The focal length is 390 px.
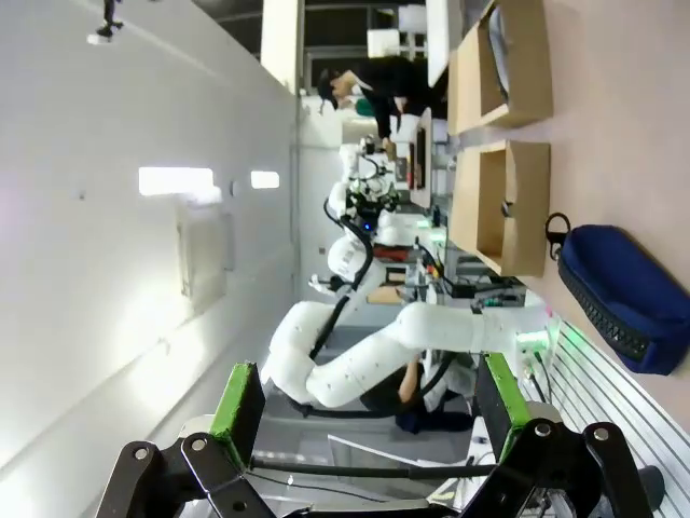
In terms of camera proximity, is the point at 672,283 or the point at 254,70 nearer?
the point at 672,283

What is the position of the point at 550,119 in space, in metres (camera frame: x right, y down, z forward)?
(0.362, -0.260, 0.595)

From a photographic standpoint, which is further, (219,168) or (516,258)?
(219,168)

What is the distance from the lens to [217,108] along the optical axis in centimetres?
328.1

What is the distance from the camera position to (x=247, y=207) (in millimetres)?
4270

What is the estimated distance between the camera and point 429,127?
7.156 feet

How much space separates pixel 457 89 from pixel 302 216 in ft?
17.826

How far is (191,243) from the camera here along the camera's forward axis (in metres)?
2.970

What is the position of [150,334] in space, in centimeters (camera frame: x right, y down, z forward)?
(-129.1, 44.2, 237.9)

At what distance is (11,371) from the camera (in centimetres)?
119.1

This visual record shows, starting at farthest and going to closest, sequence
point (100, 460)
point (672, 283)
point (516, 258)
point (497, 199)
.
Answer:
1. point (100, 460)
2. point (497, 199)
3. point (516, 258)
4. point (672, 283)

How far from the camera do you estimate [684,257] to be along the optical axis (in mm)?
283

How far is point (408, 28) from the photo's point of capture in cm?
449.5

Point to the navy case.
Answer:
(625, 297)

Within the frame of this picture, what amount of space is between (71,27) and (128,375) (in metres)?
1.997

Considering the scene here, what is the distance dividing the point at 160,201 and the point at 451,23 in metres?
2.136

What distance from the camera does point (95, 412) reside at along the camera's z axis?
174.6 centimetres

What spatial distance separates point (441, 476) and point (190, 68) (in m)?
3.166
